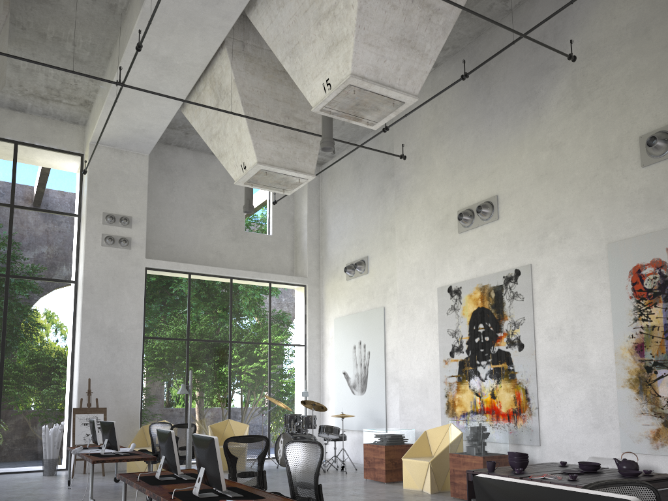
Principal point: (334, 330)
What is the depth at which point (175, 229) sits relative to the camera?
15.5 meters

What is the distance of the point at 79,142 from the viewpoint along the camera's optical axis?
47.5 ft

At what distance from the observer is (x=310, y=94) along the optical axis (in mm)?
8615

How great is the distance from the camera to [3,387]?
2365 centimetres

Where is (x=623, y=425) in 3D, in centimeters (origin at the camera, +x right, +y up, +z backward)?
(409, -134, -808)

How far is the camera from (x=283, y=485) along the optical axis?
10.9 meters

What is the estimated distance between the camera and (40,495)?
9.87 m

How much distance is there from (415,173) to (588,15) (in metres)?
4.43

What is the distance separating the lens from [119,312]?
1375 cm

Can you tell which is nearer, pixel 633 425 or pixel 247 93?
pixel 633 425

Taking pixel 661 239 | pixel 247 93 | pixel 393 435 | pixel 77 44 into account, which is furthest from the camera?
pixel 393 435

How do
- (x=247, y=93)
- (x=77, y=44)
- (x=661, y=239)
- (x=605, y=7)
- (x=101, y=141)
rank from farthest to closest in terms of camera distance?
(x=101, y=141)
(x=77, y=44)
(x=247, y=93)
(x=605, y=7)
(x=661, y=239)

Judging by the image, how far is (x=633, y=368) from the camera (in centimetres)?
801

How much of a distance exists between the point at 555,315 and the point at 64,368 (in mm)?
23101

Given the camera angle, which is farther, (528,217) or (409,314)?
(409,314)

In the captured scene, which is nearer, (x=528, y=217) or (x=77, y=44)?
(x=528, y=217)

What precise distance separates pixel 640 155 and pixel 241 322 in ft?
92.8

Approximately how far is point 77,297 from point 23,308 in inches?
591

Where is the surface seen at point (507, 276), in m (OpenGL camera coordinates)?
(3.05, 0.94, -10.07)

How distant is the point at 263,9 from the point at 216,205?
763cm

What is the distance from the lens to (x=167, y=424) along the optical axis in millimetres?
11504

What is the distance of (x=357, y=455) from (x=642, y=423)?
26.0 ft

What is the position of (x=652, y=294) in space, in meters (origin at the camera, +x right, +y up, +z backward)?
(4.35, 0.49, -7.84)
